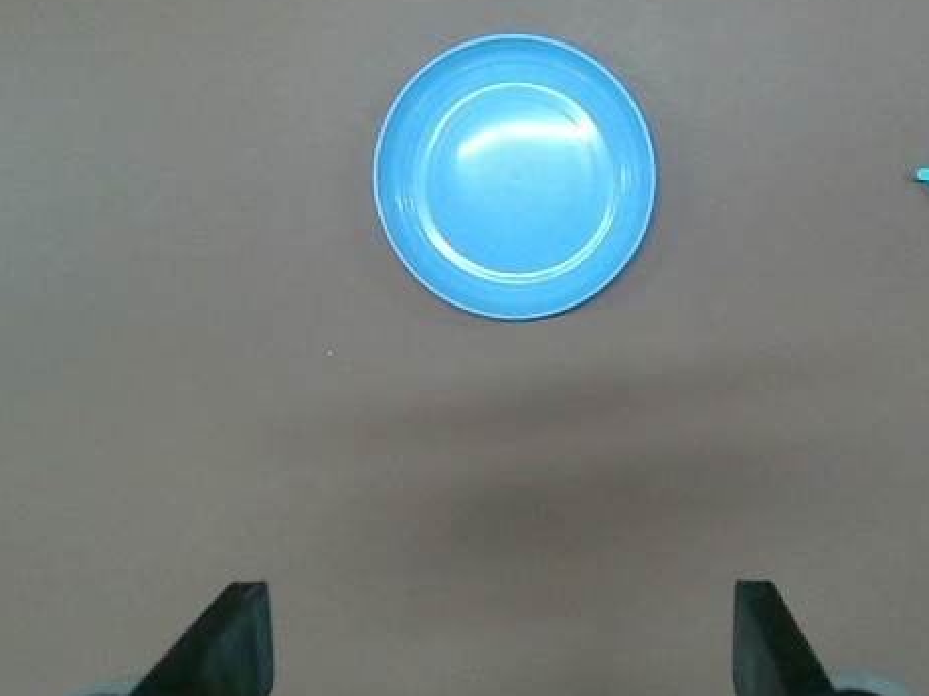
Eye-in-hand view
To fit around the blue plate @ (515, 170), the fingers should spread 8 inches.
